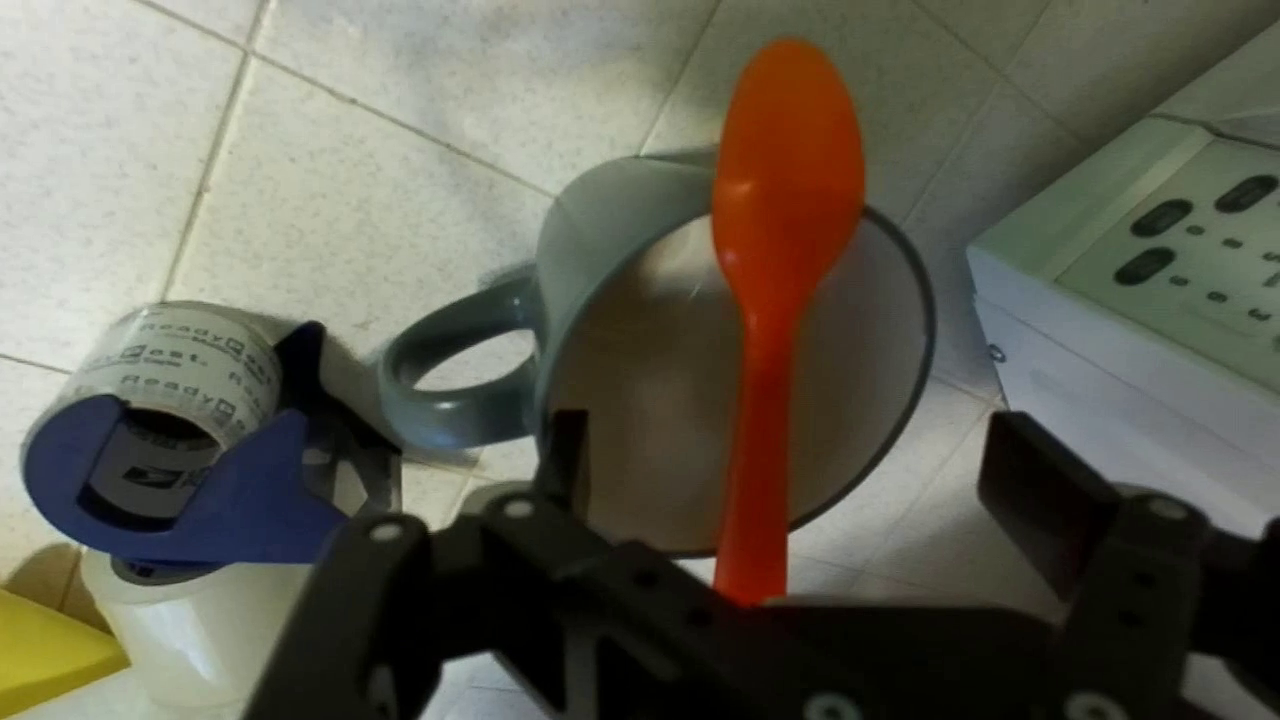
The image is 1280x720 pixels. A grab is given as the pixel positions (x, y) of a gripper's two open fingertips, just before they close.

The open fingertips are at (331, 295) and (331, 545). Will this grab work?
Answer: No

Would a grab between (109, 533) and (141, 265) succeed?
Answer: Yes

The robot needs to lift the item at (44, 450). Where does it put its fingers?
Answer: [[4, 414], [360, 402]]

